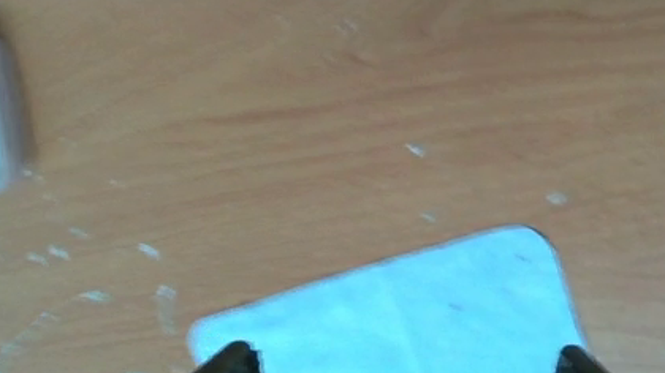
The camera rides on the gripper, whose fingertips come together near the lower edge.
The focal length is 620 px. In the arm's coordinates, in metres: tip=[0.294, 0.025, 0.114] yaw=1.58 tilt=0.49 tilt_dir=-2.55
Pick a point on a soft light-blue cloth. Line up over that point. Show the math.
Soft light-blue cloth: at (409, 365)
Where the gripper would land: (503, 232)
Gap right in the picture ≈ -0.032 m
Gap up in the picture ≈ -0.048 m
Picture right, in the arm's axes = (cos(yaw), sin(yaw)) = (cos(1.58), sin(1.58)) = (-0.009, 1.000)
Picture up, in the arm's axes = (-sin(yaw), cos(yaw)) = (-1.000, -0.009)
Move = gap right × picture right + gap up × picture up = -0.032 × (-0.009, 1.000) + (-0.048) × (-1.000, -0.009) = (0.048, -0.032) m
Goal = tip + move = (0.294, 0.025) + (0.048, -0.032) = (0.342, -0.007) m
Distance to move = √(0.048² + (-0.032)²) = 0.058 m
Lined up before the move (within 0.02 m)? 0.058 ≥ 0.02, so no
